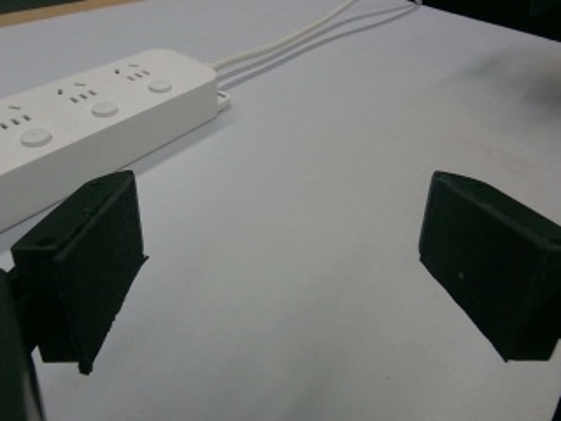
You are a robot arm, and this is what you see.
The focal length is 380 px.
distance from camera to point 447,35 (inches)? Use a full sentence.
In camera coordinates, point 447,35 has a depth of 18.9 inches.
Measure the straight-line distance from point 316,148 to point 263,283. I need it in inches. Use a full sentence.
The segment joining point 316,148 and point 263,283 has a length of 4.8 inches.
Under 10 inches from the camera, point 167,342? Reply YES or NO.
YES
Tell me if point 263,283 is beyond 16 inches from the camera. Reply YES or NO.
NO
